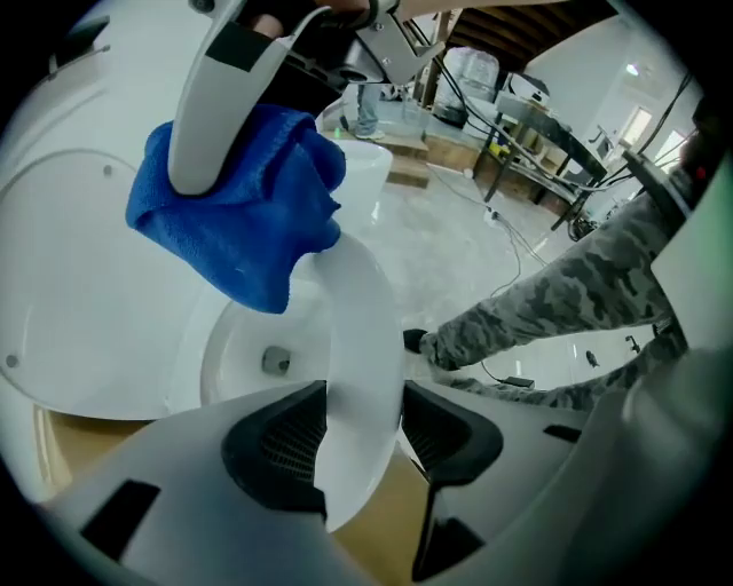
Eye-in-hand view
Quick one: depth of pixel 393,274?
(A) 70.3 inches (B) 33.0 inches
(B) 33.0 inches
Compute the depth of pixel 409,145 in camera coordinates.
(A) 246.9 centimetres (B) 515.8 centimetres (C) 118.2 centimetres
(C) 118.2 centimetres
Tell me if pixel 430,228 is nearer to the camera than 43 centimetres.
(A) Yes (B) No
(B) No
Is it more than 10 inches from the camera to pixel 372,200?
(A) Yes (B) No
(A) Yes
